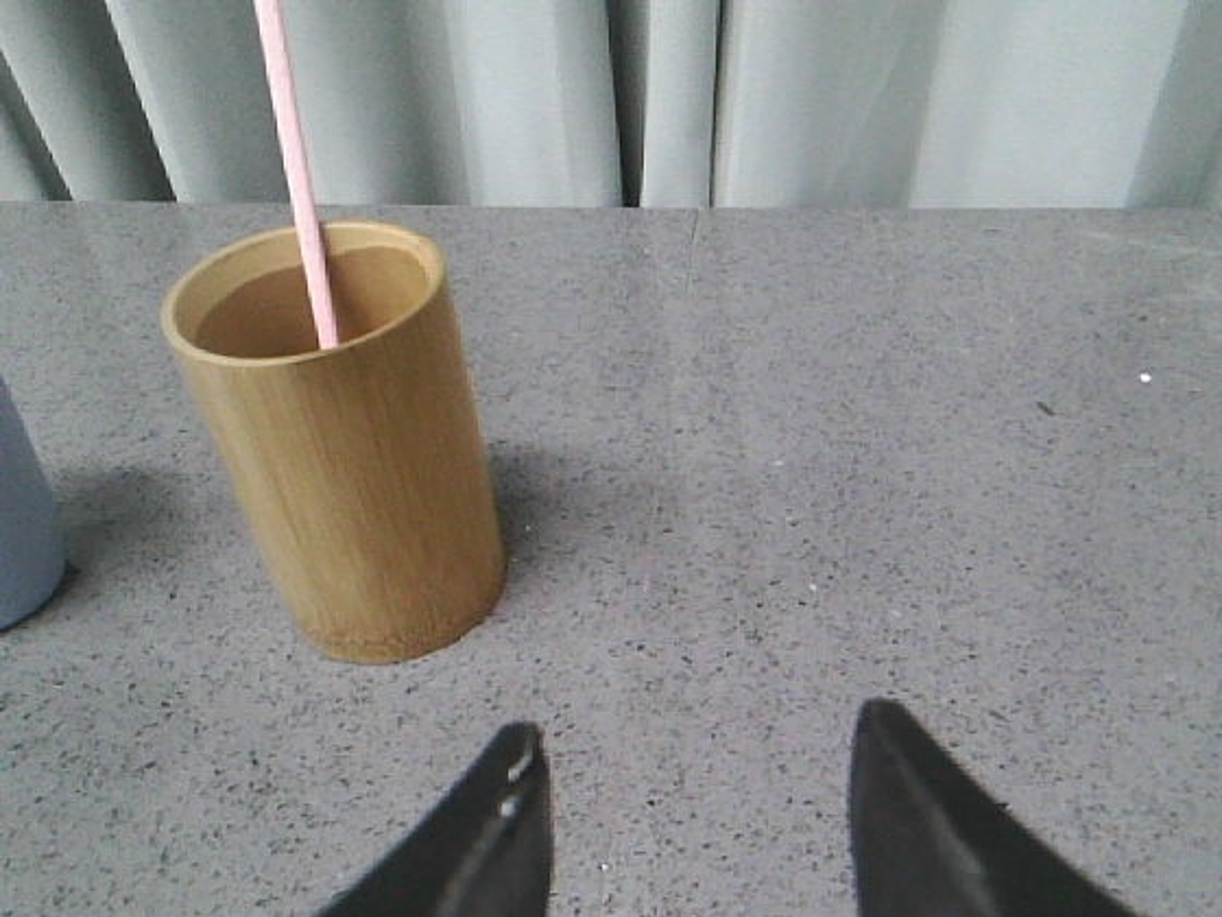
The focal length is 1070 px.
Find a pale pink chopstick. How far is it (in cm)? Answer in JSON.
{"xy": [295, 173], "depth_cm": 33.9}
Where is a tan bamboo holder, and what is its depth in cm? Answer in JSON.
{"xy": [345, 437], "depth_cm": 30.7}
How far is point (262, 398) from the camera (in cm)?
29.4
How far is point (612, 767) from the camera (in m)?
0.343
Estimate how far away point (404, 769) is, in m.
0.343
